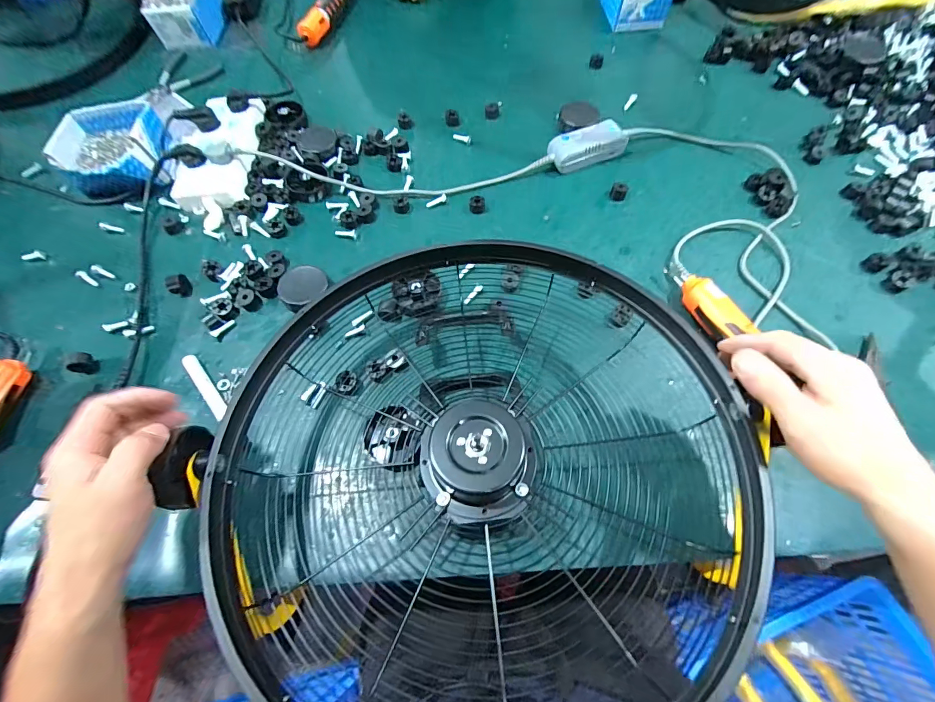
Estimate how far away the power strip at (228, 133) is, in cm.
64.2
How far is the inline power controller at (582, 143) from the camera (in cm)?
64.3
